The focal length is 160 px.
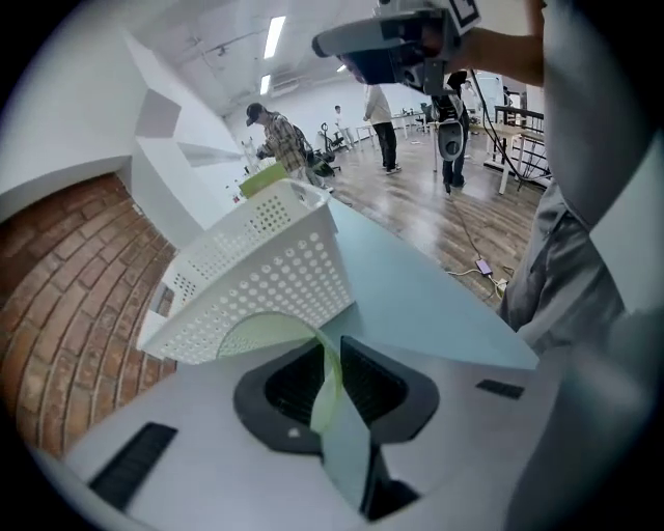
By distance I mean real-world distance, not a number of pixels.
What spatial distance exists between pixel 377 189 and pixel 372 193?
0.14 metres

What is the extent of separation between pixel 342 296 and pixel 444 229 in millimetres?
1568

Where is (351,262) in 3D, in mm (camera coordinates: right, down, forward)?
(46, -1, 383)

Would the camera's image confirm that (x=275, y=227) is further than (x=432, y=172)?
No

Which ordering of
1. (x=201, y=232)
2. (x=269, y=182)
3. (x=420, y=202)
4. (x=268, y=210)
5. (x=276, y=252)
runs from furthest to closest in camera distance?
(x=420, y=202)
(x=201, y=232)
(x=269, y=182)
(x=268, y=210)
(x=276, y=252)

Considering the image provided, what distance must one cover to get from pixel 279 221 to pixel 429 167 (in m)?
3.10

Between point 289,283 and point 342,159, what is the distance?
17.304ft

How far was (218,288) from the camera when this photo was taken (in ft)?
0.48

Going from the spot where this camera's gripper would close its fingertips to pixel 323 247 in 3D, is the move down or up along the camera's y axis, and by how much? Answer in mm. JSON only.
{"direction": "up", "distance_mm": 73}

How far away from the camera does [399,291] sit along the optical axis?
290 mm

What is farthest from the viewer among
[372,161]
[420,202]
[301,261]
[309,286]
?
[372,161]

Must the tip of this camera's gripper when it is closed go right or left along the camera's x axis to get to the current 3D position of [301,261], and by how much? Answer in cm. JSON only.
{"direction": "left", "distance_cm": 4.6}

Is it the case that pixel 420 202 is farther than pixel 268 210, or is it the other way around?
pixel 420 202

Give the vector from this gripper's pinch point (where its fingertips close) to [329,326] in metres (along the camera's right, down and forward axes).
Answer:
(-0.015, 0.070, 0.183)

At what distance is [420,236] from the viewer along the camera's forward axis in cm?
139.5

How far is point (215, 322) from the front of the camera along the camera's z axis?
0.547ft

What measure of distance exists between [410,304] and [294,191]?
1.012 feet

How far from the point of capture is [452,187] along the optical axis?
5.598 feet

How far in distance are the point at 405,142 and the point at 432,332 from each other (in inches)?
218.69

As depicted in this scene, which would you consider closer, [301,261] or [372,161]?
[301,261]

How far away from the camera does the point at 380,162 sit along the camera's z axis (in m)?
3.11

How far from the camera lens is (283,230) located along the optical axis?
146mm

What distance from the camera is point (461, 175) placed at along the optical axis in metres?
1.55

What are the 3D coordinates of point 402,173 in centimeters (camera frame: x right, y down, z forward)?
(122.2, -158.6, 240.5)

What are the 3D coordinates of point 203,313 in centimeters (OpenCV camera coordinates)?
(-15.5, 6.1, 15.1)

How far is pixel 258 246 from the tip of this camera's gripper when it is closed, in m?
0.11

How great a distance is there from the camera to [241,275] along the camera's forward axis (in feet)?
0.50
